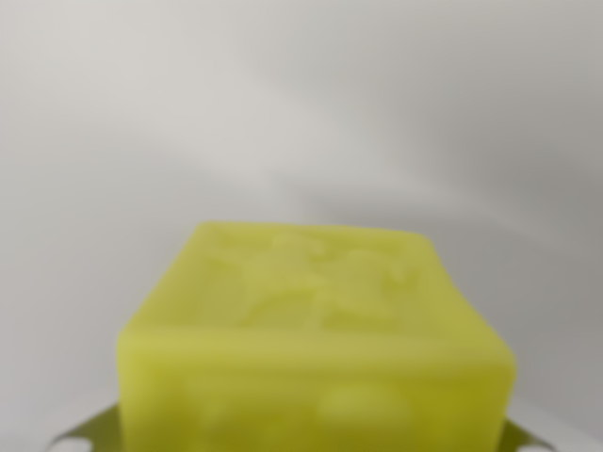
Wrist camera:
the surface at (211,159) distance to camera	6.4 inches
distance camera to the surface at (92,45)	6.0 inches
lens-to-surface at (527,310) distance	6.9 inches
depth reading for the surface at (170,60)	6.0 inches
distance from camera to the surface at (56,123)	6.3 inches
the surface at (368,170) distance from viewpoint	6.4 inches
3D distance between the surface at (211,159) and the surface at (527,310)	5.0 inches
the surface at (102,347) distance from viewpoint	7.2 inches
